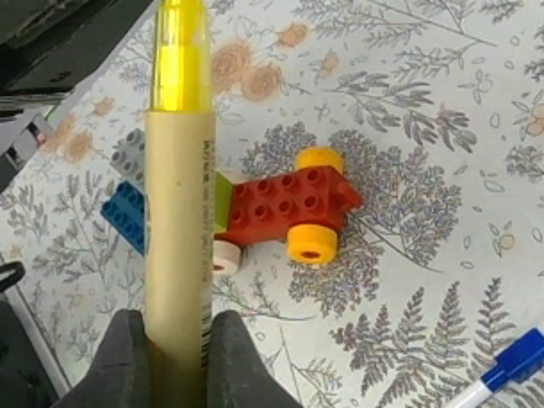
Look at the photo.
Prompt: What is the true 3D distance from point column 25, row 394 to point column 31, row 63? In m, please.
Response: 0.379m

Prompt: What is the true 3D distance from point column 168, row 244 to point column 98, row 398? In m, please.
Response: 0.029m

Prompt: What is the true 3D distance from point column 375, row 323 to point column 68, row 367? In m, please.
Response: 0.220m

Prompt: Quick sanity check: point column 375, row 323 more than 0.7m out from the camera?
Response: No

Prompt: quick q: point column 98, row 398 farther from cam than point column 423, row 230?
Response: No

